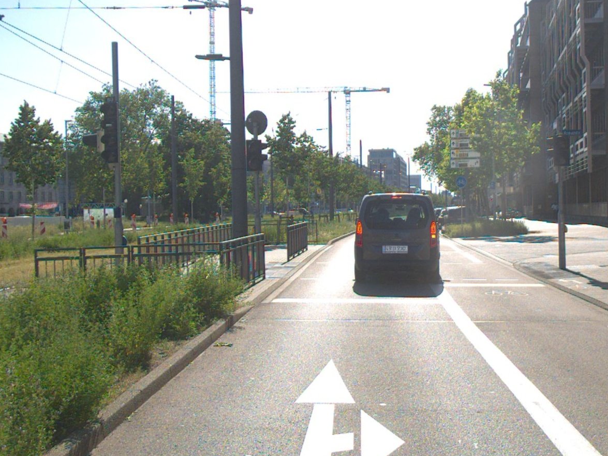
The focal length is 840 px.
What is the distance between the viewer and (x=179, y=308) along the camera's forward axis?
1018 cm

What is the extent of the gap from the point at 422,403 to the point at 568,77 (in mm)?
56579

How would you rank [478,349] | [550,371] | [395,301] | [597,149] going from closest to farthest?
[550,371], [478,349], [395,301], [597,149]

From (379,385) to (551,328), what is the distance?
425cm

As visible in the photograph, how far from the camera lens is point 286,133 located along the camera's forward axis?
36715 mm

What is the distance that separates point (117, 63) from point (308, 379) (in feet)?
32.5

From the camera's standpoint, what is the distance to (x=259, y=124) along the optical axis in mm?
20916

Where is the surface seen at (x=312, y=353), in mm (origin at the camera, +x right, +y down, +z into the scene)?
(99, 1290, 9102)

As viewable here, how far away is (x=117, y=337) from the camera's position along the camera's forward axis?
8.59 meters

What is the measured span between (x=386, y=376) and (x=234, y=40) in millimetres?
11402

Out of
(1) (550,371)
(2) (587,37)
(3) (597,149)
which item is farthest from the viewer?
(2) (587,37)

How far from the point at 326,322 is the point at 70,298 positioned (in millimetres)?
3438

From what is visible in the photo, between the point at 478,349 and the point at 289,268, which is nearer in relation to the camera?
the point at 478,349

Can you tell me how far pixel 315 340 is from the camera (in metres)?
9.88

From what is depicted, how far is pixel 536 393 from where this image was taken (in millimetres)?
6966

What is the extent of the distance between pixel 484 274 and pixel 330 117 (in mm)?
44140

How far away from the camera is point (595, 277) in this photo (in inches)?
671

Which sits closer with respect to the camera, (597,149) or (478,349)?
(478,349)

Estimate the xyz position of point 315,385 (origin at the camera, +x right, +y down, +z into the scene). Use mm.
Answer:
(107, 1317, 7380)

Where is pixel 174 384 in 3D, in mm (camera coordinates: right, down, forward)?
(-1140, 1313, 7540)

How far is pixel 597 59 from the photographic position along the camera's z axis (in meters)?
54.0

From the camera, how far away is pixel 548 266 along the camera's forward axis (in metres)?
20.6

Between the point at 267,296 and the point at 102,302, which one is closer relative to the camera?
the point at 102,302
